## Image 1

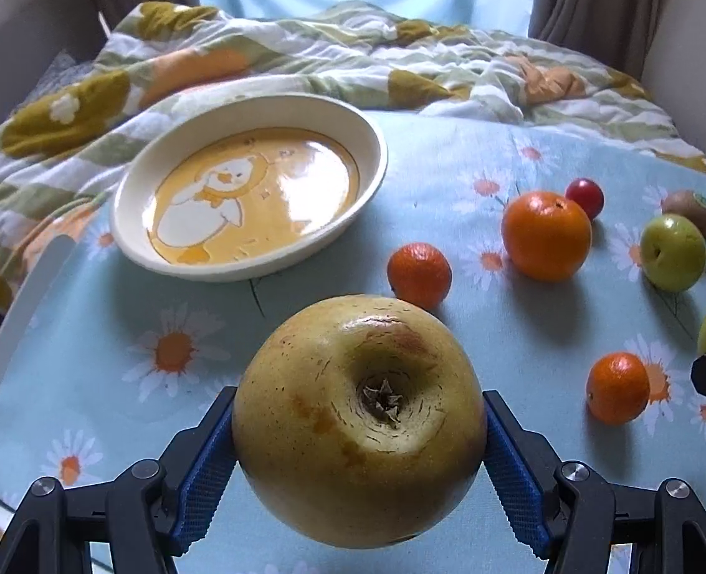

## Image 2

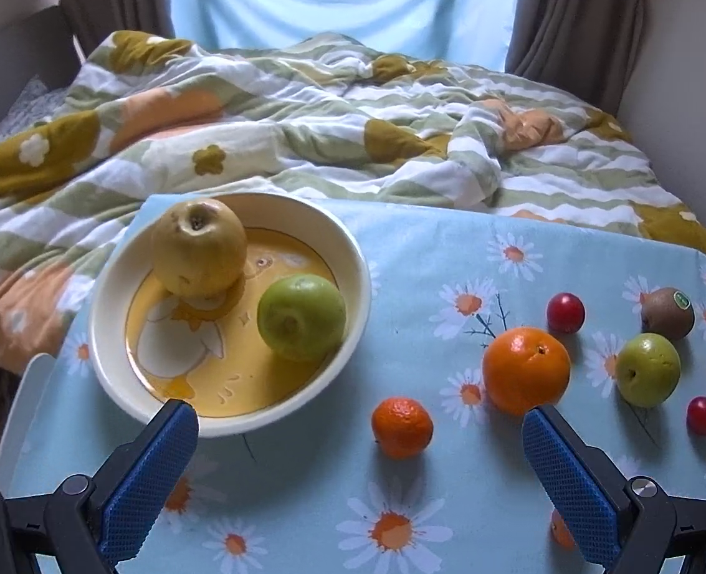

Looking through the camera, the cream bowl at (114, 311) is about 24.6 centimetres away.
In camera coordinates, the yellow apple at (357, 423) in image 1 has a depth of 7.6 centimetres.
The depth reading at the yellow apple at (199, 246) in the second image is 23.3 centimetres.
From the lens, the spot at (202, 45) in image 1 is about 71.1 centimetres away.
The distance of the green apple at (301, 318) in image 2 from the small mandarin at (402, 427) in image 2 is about 8.0 centimetres.
